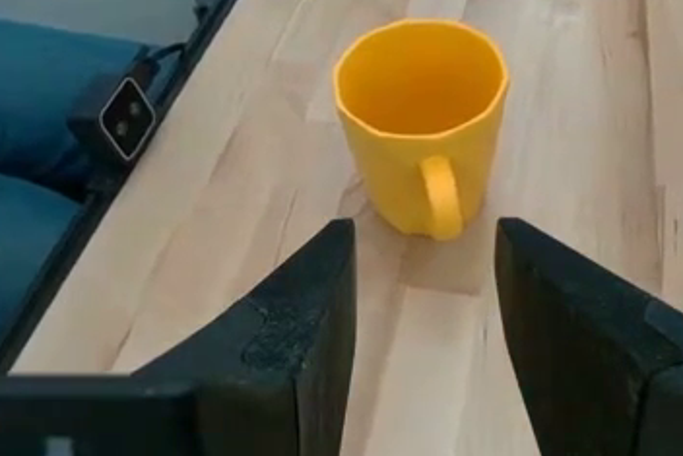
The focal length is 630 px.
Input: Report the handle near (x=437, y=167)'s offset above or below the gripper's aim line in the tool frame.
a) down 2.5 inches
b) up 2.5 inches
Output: a
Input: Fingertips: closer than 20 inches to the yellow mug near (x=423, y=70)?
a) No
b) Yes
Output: b
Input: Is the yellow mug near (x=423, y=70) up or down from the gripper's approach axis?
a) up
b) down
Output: b
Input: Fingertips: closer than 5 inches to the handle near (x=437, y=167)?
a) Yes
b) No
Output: b
